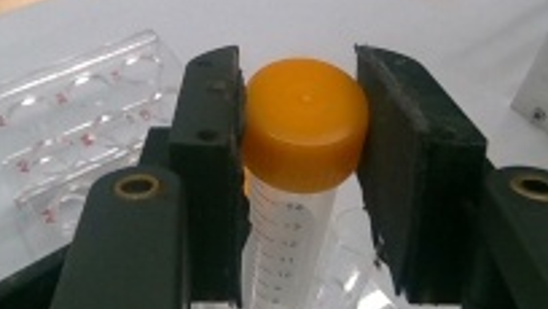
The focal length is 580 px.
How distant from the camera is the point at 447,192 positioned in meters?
0.079

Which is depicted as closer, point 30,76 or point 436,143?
point 436,143

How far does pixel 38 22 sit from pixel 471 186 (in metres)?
0.338

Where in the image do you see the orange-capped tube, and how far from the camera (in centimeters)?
(302, 157), 9.5 centimeters

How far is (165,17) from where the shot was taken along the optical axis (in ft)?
1.208

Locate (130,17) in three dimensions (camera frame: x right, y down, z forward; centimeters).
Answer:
(-9.3, -8.9, 36.5)

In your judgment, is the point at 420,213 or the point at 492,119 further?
the point at 492,119

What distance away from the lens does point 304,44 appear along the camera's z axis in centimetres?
36.4

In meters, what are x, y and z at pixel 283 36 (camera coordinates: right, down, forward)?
(0.006, -0.076, 0.367)

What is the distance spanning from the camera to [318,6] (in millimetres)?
391

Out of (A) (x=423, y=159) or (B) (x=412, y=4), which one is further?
(B) (x=412, y=4)

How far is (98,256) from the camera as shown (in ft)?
0.196

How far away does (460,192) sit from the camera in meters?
0.080

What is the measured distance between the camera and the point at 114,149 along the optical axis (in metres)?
0.211

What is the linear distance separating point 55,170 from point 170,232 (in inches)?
6.07

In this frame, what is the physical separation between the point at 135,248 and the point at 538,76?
306mm

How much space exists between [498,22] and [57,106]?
30.2 centimetres

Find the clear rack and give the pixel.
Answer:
(73, 130)

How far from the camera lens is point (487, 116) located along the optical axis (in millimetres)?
337
